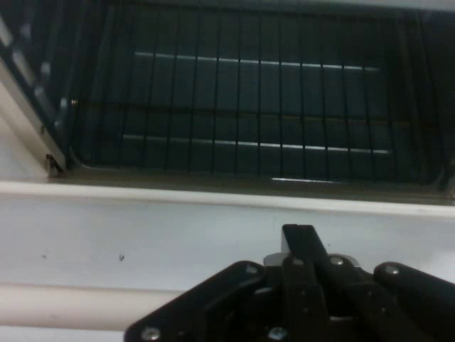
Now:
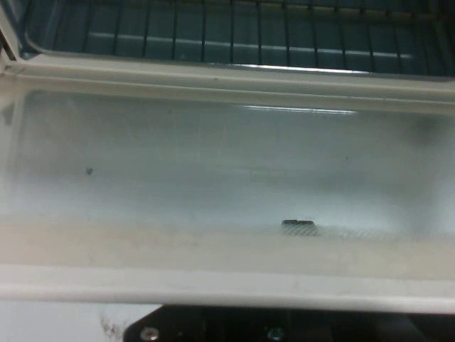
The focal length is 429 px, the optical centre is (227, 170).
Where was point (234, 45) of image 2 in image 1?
[237, 150]
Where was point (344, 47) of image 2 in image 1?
[328, 155]
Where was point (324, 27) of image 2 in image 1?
[313, 135]
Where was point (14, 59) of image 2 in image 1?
[61, 171]
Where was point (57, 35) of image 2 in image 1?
[94, 143]
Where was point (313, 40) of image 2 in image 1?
[302, 148]
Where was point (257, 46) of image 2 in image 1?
[255, 152]
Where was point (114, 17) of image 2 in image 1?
[140, 122]
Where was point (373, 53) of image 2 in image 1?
[352, 161]
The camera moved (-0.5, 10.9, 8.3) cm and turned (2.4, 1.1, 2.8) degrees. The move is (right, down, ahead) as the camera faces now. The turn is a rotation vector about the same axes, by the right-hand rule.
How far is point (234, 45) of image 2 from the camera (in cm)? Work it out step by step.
Match in image 1: (237, 150)
Lens distortion: small
Without the rotation = (237, 150) rotated by (-2.4, -1.1, -2.8) degrees = (228, 168)
Shift in y = 168 - 45 = 123 px
Pixels from centre = 168 - 170 = -2 px
Depth = (focal length * move down - pixels from centre * move ahead) / shift = (429 * 10.9 - (-2) * 8.3) / 123 = (4676.1 - (-16.6)) / 123 = 4692.7 / 123 = 38.2 cm
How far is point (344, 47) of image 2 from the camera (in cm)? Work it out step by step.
Match in image 1: (328, 155)
Lens distortion: small
Without the rotation = (328, 155) rotated by (-2.4, -1.1, -2.8) degrees = (319, 168)
Shift in y = 168 - 47 = 121 px
Pixels from centre = 168 - 170 = -2 px
Depth = (focal length * move down - pixels from centre * move ahead) / shift = (429 * 10.9 - (-2) * 8.3) / 121 = (4676.1 - (-16.6)) / 121 = 4692.7 / 121 = 38.8 cm
